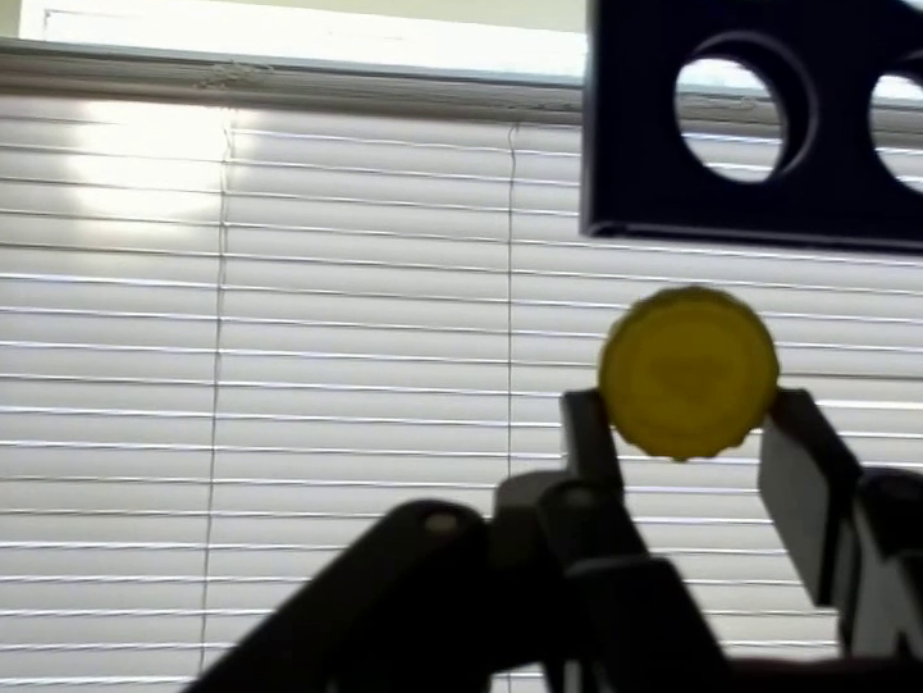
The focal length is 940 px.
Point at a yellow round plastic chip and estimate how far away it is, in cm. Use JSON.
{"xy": [690, 363], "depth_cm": 15.8}
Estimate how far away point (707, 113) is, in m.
0.656
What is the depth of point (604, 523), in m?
0.118
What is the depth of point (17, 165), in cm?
59.9
